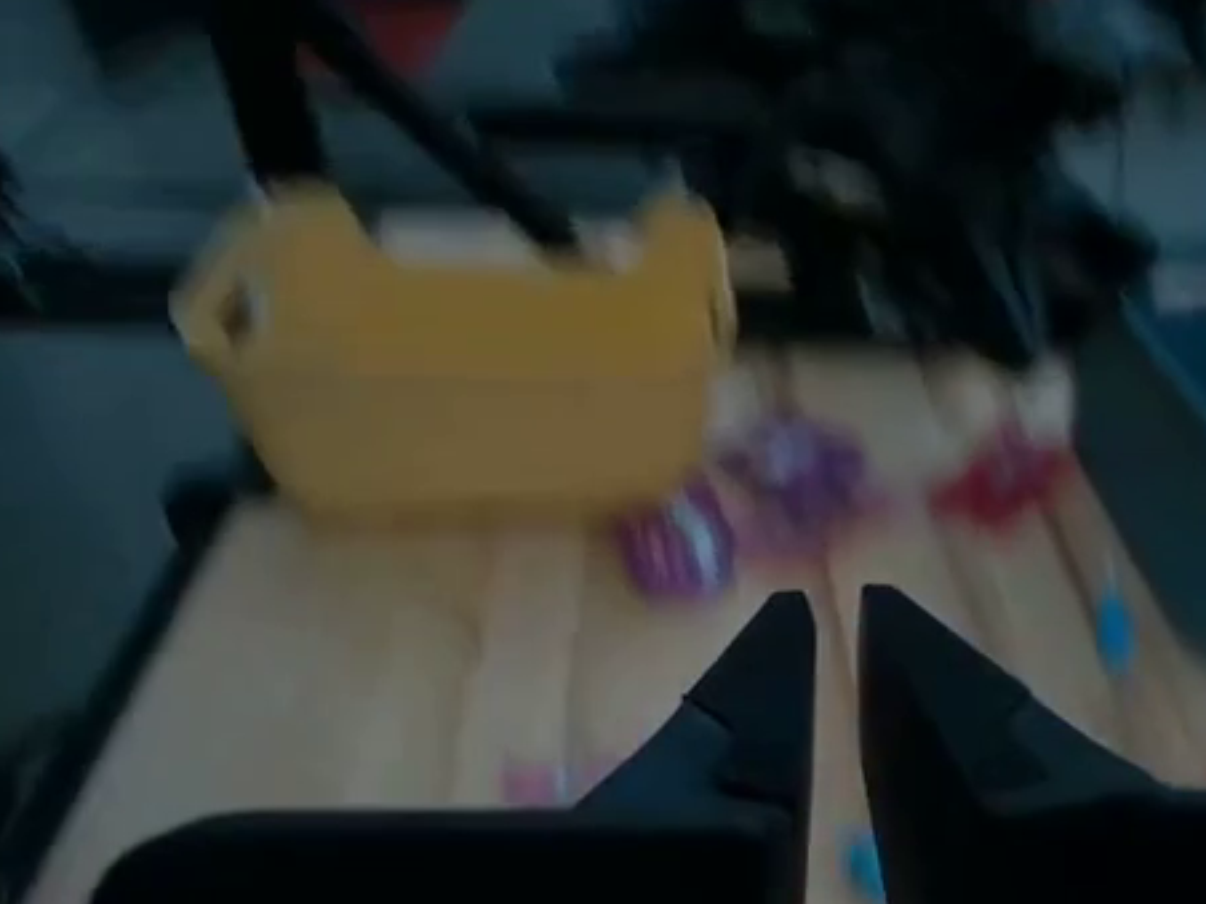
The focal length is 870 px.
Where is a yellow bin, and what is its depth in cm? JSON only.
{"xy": [452, 390], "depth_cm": 41.4}
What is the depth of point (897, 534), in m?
0.506
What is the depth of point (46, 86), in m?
2.788
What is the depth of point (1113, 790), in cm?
5.8
